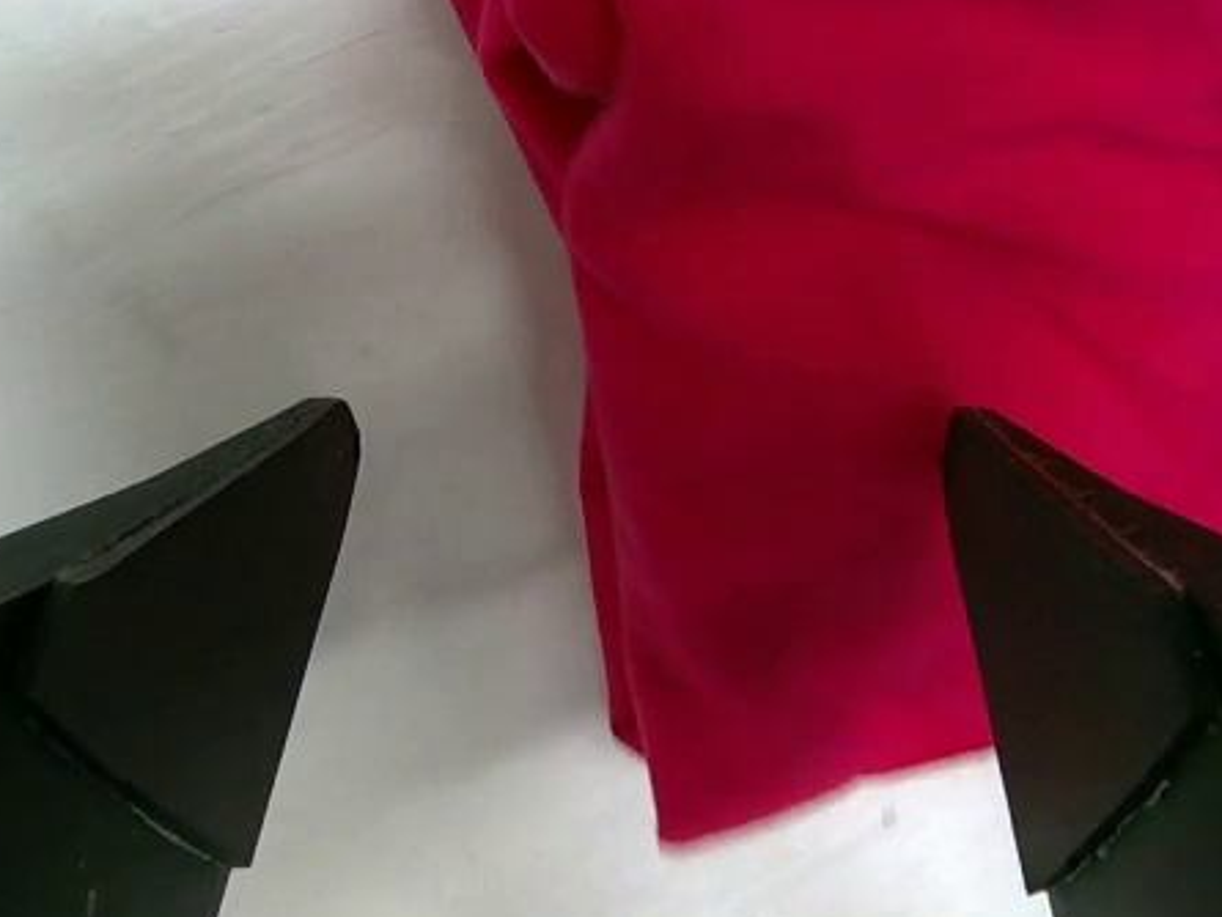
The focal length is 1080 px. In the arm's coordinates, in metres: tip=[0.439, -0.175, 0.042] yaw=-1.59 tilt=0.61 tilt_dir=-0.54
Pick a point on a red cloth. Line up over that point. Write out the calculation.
Red cloth: pixel (1053, 34)
Going straight down, the gripper lands at: (643, 428)
Error right in the image ≈ 0.059 m
Error up in the image ≈ 0.051 m
Image right, in the arm's axes = (cos(yaw), sin(yaw)) = (cos(-1.59), sin(-1.59)) = (-0.019, -1.000)
Image up, in the arm's axes = (-sin(yaw), cos(yaw)) = (1.000, -0.019)
Move = error right × image right + error up × image up = 0.059 × (-0.019, -1.000) + 0.051 × (1.000, -0.019) = (0.050, -0.060) m
New position = tip + move = (0.439, -0.175) + (0.050, -0.060) = (0.489, -0.235) m
Distance to move = √(0.050² + (-0.060)²) = 0.078 m
Already lined up (within 0.02 m)? 0.078 ≥ 0.02, so no
